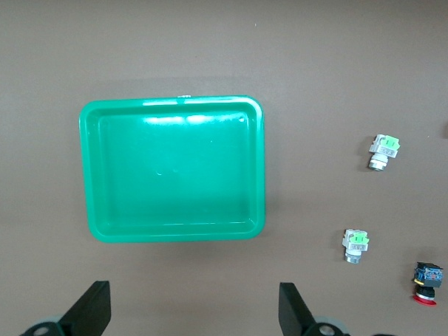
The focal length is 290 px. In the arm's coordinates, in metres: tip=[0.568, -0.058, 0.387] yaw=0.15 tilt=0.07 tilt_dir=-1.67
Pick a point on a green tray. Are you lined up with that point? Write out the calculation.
Green tray: pixel (174, 165)
Spot straight below the gripper: (211, 181)
Error right in the picture ≈ -0.071 m
Error up in the picture ≈ 0.032 m
Picture right, in the arm's axes = (cos(yaw), sin(yaw)) = (cos(0.15), sin(0.15)) = (0.989, 0.149)
Picture up, in the arm's axes = (-sin(yaw), cos(yaw)) = (-0.149, 0.989)
Move = error right × picture right + error up × picture up = -0.071 × (0.989, 0.149) + 0.032 × (-0.149, 0.989) = (-0.075, 0.021) m
Target = tip + move = (0.568, -0.058) + (-0.075, 0.021) = (0.493, -0.037) m
Distance to move = √((-0.075)² + 0.021²) = 0.078 m
Lined up (within 0.02 m)? 0.078 ≥ 0.02, so no
